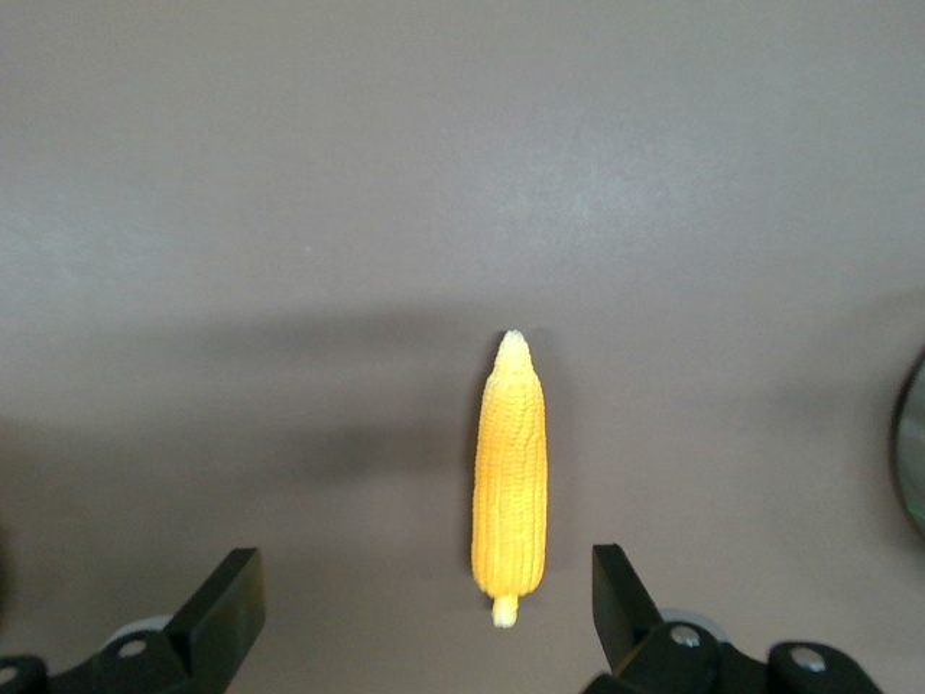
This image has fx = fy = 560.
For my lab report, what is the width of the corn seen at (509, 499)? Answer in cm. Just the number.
4.9
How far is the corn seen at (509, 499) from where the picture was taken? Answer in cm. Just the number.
37.5
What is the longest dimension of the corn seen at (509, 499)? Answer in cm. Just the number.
21.3
